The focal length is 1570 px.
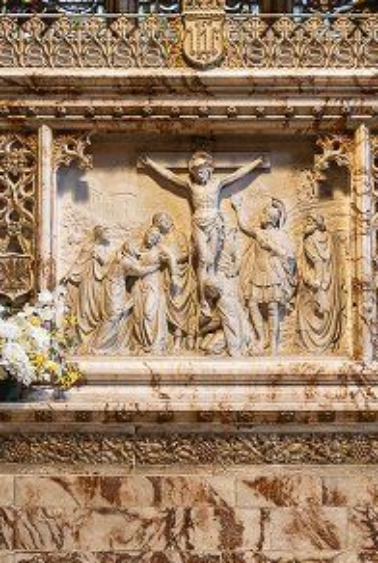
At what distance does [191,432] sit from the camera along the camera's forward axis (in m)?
8.34

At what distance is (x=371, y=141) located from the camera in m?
8.50

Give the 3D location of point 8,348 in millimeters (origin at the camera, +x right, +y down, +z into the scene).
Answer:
(-920, 336, 8101)

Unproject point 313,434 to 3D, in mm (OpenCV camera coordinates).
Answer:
(653, 799, 8350)

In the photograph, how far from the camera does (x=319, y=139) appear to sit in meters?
8.56

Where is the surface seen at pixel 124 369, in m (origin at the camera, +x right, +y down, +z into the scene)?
(-0.34, 0.47, 8.48)

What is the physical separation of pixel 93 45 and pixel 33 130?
1.86 ft

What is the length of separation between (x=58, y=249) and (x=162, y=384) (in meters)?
0.93

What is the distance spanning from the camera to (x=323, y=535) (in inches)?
328

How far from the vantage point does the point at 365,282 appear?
845cm

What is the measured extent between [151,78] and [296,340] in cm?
163

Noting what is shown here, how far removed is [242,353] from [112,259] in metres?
0.87

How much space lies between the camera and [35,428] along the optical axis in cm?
833

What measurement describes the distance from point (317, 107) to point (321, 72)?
193mm

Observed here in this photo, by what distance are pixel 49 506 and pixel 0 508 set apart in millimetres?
250

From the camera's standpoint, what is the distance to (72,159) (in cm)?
855

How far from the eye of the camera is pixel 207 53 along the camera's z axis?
834cm

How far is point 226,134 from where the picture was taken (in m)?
8.67
